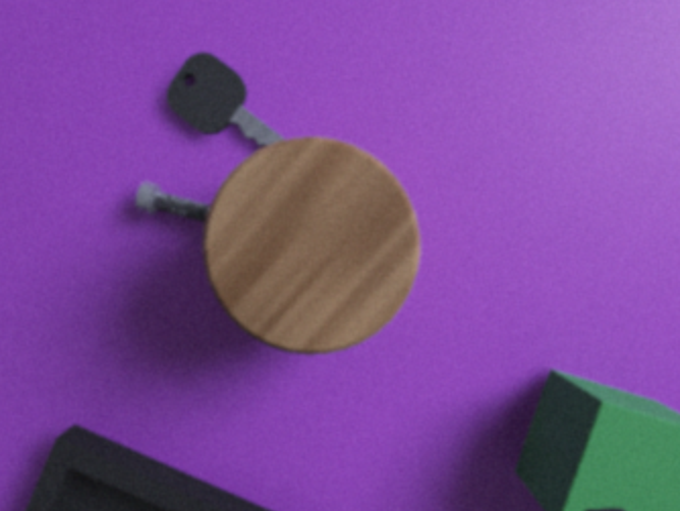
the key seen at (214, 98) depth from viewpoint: 173 millimeters
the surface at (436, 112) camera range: 177 millimeters
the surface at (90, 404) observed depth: 180 millimeters
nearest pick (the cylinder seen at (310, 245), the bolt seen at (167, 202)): The cylinder
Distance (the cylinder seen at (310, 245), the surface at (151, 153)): 75 millimeters
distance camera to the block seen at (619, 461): 146 millimeters
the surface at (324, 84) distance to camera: 177 millimeters
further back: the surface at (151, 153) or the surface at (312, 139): The surface at (151, 153)
